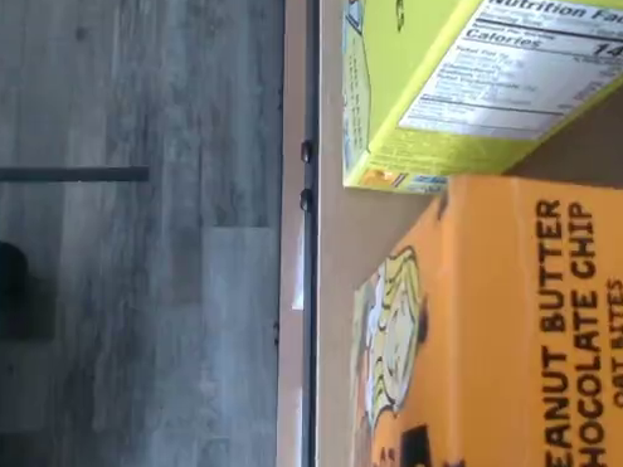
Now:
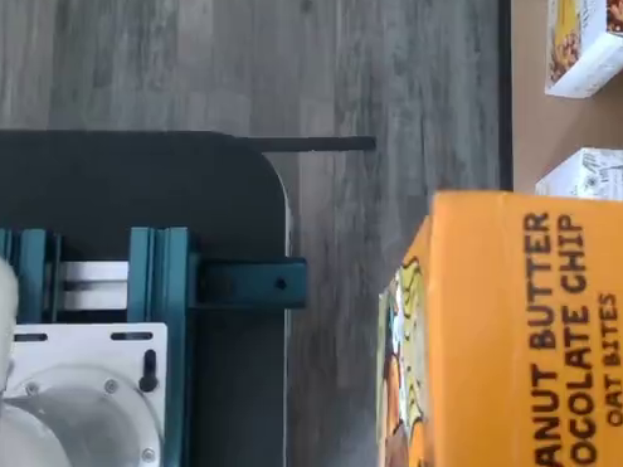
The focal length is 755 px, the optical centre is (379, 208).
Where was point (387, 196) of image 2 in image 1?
[158, 228]
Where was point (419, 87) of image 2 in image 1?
[198, 117]
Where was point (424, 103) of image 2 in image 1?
[203, 134]
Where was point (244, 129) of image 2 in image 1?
[6, 158]
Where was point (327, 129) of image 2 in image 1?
[98, 158]
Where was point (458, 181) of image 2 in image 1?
[237, 212]
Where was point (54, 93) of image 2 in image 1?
out of view
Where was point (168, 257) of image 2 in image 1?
out of view
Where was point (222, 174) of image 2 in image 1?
out of view
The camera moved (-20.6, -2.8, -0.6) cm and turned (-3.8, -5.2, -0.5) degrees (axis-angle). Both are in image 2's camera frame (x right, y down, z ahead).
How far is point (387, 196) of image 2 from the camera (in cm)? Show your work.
Same point in image 1: (158, 228)
Lens distortion: small
With the camera's turn undone = (158, 228) rotated by (3.8, 5.2, 0.5) degrees = (231, 176)
Shift in x = 231 - 387 = -156 px
Pixels from centre = 231 - 379 = -148 px
Depth = (focal length * move right - pixels from centre * move ahead) / shift = (755 * (-20.6) - (-148) * (-0.6)) / (-156) = (-15553 - 88.8) / (-156) = -15641.8 / (-156) = 100.3 cm
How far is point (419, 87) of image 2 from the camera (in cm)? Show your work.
Same point in image 1: (198, 117)
Lens distortion: small
With the camera's turn undone = (198, 117) rotated by (3.8, 5.2, 0.5) degrees = (269, 66)
Shift in x = 269 - 419 = -150 px
Pixels from centre = 269 - 379 = -110 px
Depth = (focal length * move right - pixels from centre * move ahead) / shift = (755 * (-20.6) - (-110) * (-0.6)) / (-150) = (-15553 - 66) / (-150) = -15619 / (-150) = 104.1 cm
